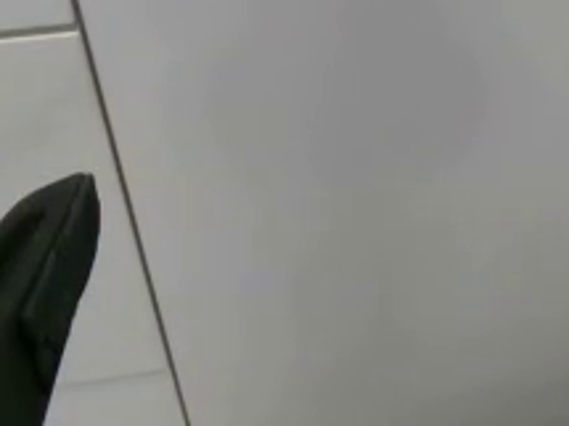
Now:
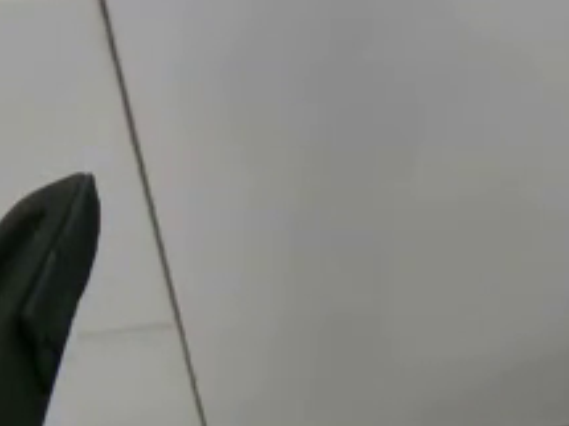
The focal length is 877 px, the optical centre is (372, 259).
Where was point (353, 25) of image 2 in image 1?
[358, 71]
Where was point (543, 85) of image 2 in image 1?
[560, 130]
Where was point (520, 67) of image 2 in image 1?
[535, 112]
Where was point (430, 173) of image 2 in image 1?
[438, 219]
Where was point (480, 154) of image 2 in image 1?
[491, 200]
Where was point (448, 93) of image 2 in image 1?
[459, 140]
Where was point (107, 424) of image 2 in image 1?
out of view
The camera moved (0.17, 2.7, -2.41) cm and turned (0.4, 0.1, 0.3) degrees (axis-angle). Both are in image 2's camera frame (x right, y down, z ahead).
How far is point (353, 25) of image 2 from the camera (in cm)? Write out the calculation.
Match in image 1: (358, 71)
Lens distortion: small
Without the rotation = (358, 71) rotated by (-0.4, -0.1, -0.3) degrees = (356, 77)
Parallax in y = 77 − 25 = 52 px
Pixels from centre = 77 − 259 = -182 px
Depth = (focal length × move down − pixels from centre × move ahead) / parallax = (877 × 2.7 − (-182) × (-2.41)) / 52 = (2367.9 − 438.62) / 52 = 1929.28 / 52 = 37.1 cm
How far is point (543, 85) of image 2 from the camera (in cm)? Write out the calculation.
Match in image 1: (560, 130)
Lens distortion: small
Without the rotation = (560, 130) rotated by (-0.4, -0.1, -0.3) degrees = (558, 135)
Parallax in y = 135 − 85 = 50 px
Pixels from centre = 135 − 259 = -124 px
Depth = (focal length × move down − pixels from centre × move ahead) / parallax = (877 × 2.7 − (-124) × (-2.41)) / 50 = (2367.9 − 298.84) / 50 = 2069.06 / 50 = 41.4 cm
